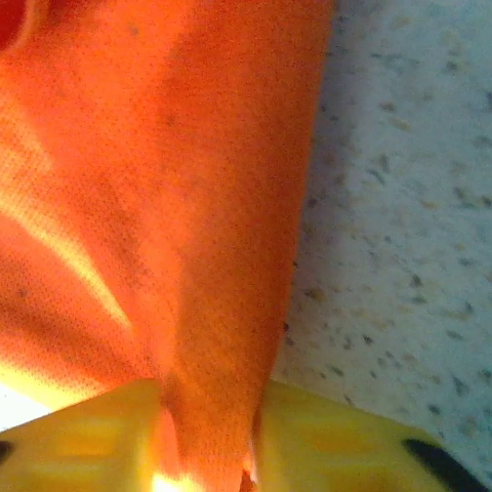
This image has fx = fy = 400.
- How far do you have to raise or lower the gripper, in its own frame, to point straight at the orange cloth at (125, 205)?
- 0.042m up
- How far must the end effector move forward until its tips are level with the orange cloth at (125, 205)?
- 0.016m
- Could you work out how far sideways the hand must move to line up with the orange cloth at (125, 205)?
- 0.018m to the left
